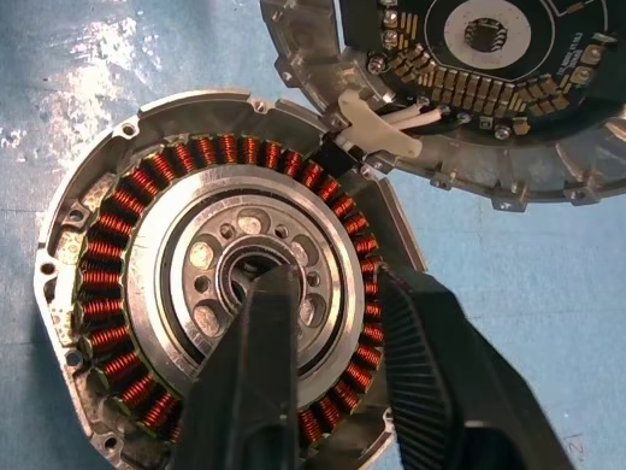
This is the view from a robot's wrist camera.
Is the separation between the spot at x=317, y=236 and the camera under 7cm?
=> no
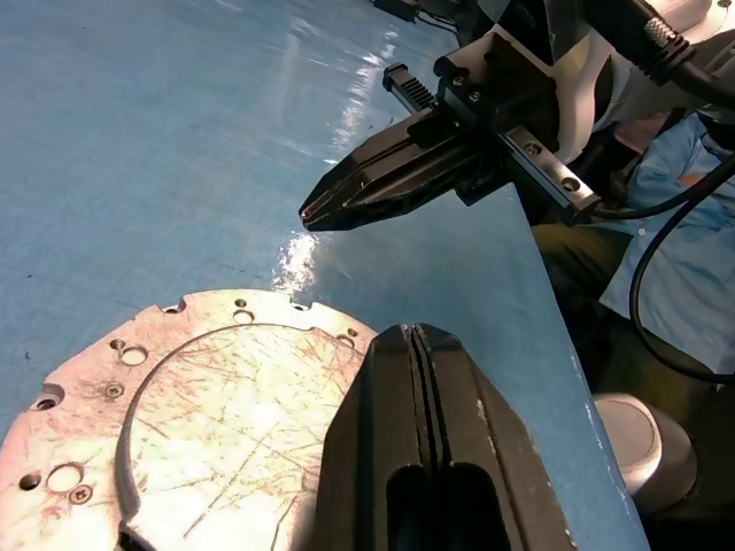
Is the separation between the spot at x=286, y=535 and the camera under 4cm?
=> no
